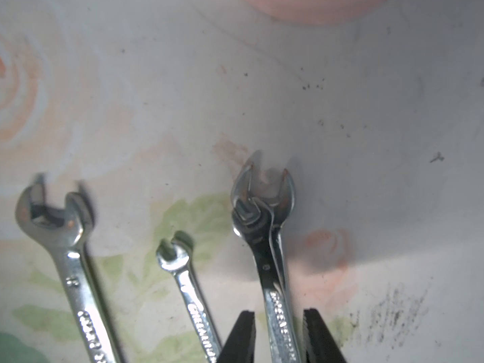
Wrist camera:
Operator: Report the horizontal and vertical correction that brings the gripper in line with the wrench at x=263, y=253. Use mm.
Robot: Left 5 mm, up 18 mm.
Operator: how far ahead of the gripper tips is the wrench at x=263, y=253 along its axis
A. 31 mm
B. 16 mm
Robot: B
